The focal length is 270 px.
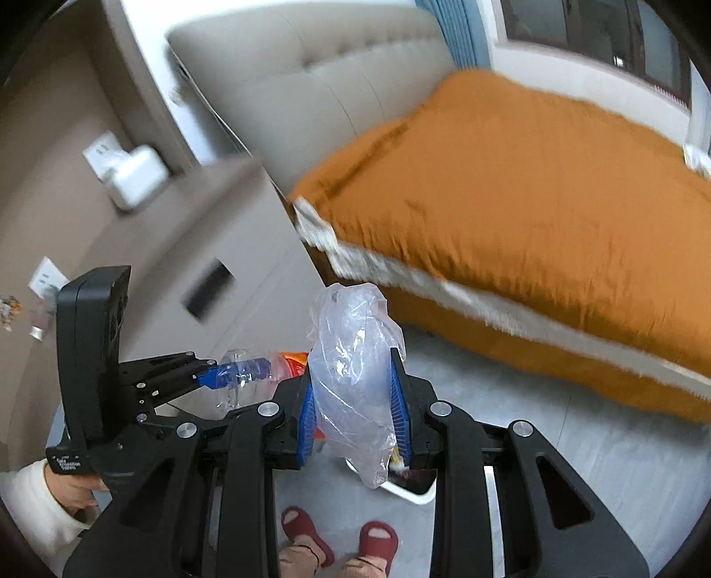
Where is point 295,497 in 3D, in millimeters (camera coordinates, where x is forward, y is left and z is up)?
(706, 195, -684)

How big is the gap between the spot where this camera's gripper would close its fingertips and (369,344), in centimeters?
1.3

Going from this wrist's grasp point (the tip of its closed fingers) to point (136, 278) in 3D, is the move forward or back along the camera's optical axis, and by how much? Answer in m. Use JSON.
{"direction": "forward", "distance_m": 0.086}

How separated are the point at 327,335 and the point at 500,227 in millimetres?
515

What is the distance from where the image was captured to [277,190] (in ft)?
2.057

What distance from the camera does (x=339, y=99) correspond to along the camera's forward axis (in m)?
0.653

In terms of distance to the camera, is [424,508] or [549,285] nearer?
[549,285]

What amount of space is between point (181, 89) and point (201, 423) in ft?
2.503

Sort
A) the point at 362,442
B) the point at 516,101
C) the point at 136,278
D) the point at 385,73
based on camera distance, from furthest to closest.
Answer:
the point at 516,101 > the point at 385,73 > the point at 136,278 > the point at 362,442

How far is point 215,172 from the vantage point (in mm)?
320

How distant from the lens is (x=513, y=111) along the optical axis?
2.729 ft

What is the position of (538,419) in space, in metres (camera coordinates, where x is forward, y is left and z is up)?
(0.659, -0.592, -0.412)

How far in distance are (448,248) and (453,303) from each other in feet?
0.456

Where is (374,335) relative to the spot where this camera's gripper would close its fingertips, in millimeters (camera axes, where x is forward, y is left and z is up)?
(5, -9, 15)

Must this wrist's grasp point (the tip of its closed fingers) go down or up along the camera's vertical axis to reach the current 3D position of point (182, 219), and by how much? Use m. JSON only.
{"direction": "up", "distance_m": 0.117}

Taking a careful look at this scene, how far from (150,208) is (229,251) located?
191 mm

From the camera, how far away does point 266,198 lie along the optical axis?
35.5cm

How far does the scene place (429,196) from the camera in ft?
1.958

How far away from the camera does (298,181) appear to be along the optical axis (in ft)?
2.083

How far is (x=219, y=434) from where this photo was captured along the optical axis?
6.9 centimetres

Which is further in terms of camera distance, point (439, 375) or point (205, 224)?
point (439, 375)

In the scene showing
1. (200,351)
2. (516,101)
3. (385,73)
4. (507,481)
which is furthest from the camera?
(516,101)

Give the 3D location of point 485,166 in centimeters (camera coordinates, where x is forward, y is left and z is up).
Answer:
(62.4, -35.6, 33.9)

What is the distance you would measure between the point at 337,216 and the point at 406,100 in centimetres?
69.1

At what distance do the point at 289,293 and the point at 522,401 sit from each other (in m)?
0.791

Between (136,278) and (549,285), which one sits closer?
(136,278)

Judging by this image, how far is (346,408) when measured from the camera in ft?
0.400
